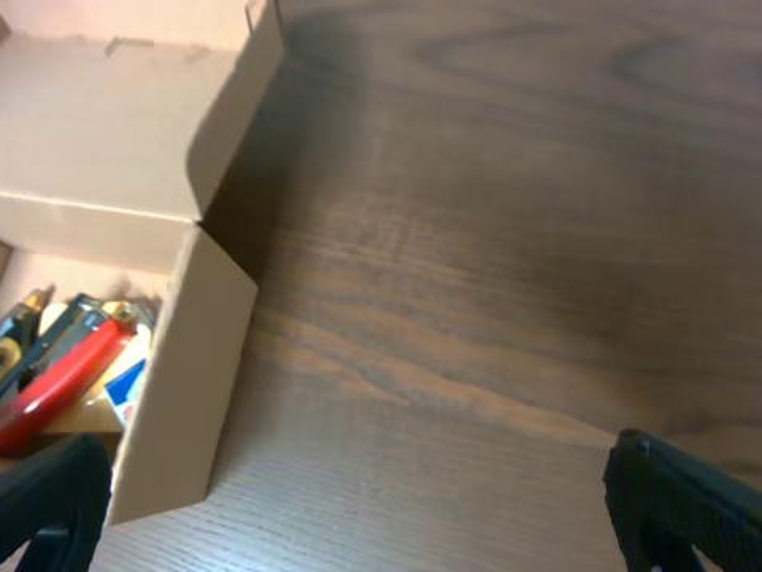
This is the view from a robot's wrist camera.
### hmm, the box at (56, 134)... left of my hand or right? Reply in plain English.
For the box, it's left.

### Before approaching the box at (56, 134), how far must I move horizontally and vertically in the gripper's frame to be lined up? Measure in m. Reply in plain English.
The gripper should go 0.162 m to the left and 0.030 m up.

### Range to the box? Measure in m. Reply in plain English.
0.277 m.

